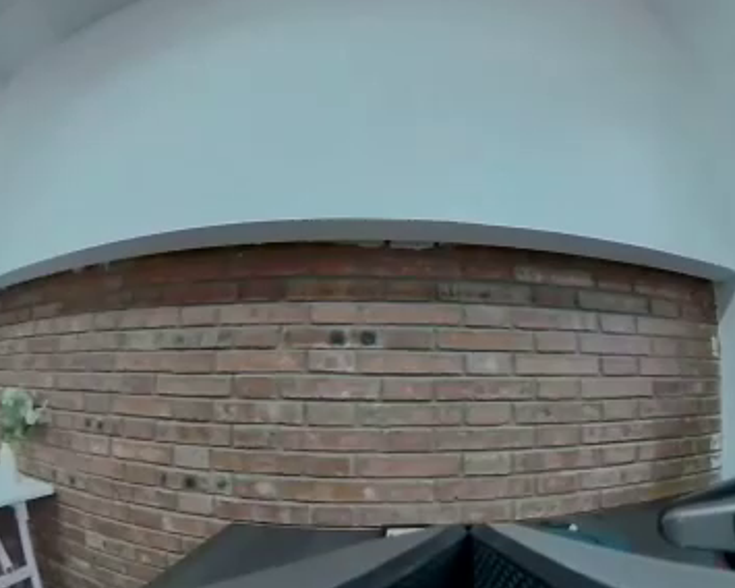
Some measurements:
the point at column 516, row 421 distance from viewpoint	0.60 m
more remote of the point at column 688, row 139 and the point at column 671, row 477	the point at column 688, row 139
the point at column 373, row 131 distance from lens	0.73 m
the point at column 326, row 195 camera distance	0.69 m
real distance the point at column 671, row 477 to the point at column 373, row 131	1.18 m
